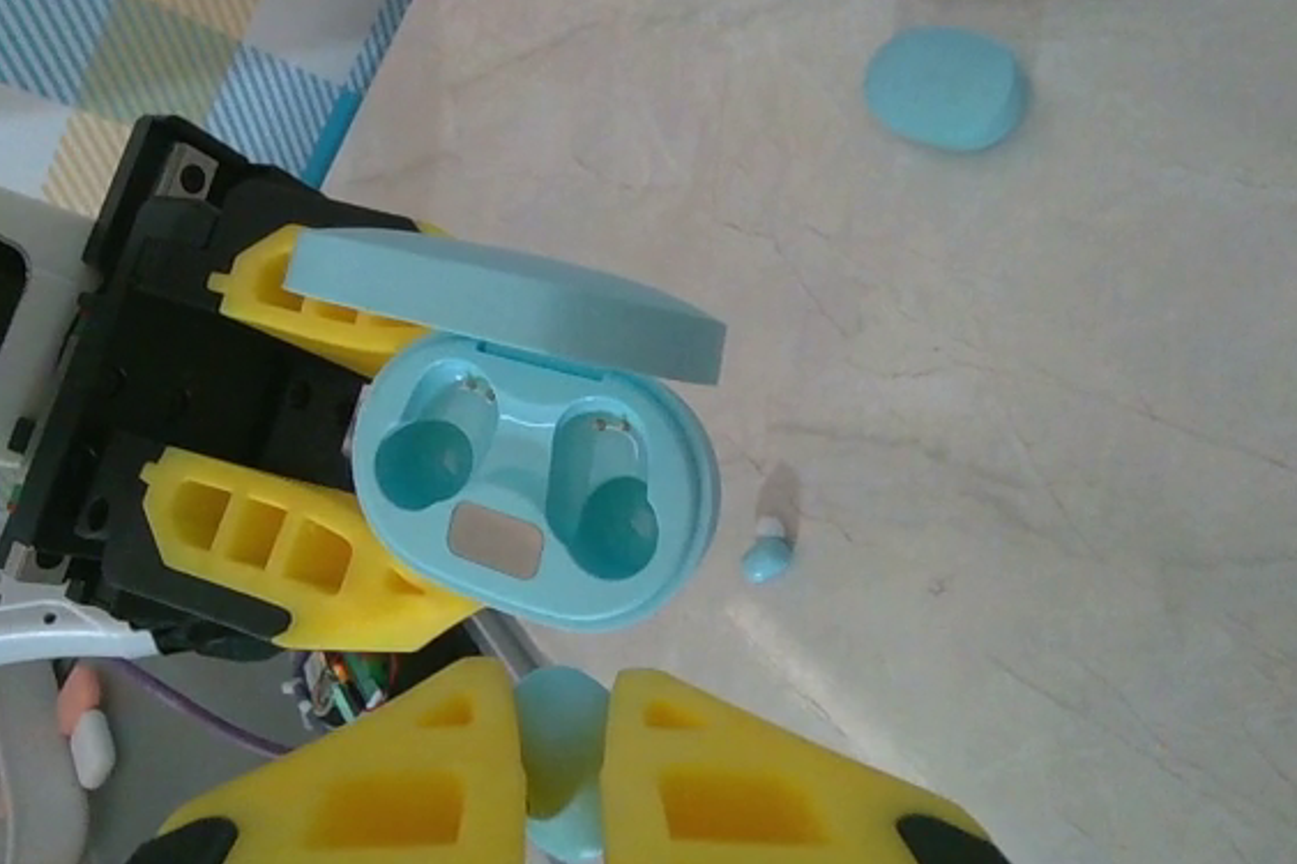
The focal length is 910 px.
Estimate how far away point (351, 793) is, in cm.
7.0
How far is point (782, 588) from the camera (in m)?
0.379
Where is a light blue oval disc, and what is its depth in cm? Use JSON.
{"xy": [945, 88], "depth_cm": 33.7}
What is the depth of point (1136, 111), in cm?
31.5
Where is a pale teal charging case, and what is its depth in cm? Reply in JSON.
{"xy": [537, 480], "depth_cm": 13.3}
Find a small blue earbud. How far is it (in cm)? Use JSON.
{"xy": [565, 733], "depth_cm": 9.1}
